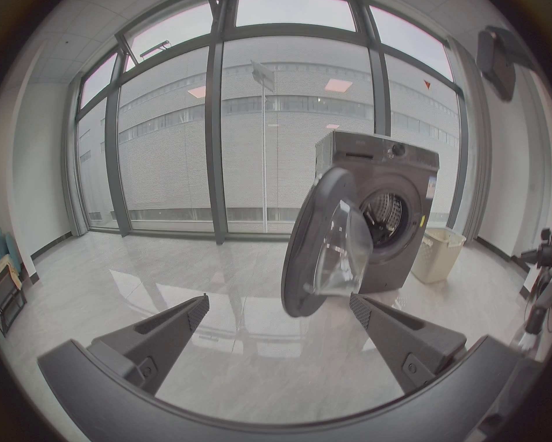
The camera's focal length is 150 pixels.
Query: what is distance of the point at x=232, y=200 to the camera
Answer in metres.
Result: around 1.385 metres
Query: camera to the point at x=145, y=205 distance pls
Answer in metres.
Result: around 1.407 metres
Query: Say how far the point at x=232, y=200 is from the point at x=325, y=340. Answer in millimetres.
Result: around 1274 millimetres
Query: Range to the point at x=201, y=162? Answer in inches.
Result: around 48.5 inches
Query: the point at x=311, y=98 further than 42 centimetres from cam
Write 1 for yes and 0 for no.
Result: 1
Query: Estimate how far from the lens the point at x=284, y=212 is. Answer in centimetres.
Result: around 140.9 centimetres
